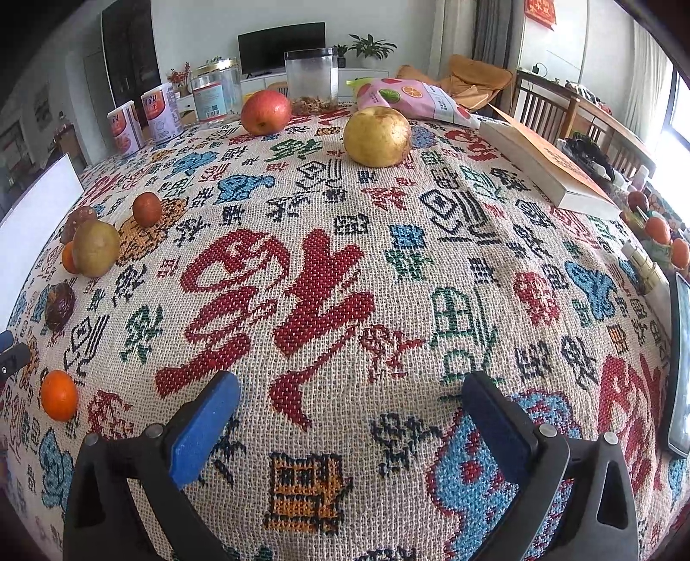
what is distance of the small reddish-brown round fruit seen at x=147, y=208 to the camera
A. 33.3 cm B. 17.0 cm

B. 17.0 cm

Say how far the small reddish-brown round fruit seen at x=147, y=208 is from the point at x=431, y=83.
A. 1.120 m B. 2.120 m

B. 2.120 m

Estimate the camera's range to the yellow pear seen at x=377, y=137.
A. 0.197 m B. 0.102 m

A. 0.197 m

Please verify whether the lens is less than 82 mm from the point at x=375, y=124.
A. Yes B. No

B. No

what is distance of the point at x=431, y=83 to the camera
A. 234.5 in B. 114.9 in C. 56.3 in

C. 56.3 in

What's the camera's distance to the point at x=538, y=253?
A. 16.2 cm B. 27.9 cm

A. 16.2 cm

